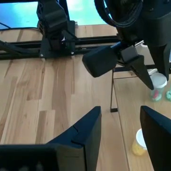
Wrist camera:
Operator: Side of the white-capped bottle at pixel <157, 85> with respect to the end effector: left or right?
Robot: right
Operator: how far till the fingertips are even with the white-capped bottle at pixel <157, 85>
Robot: 155 mm
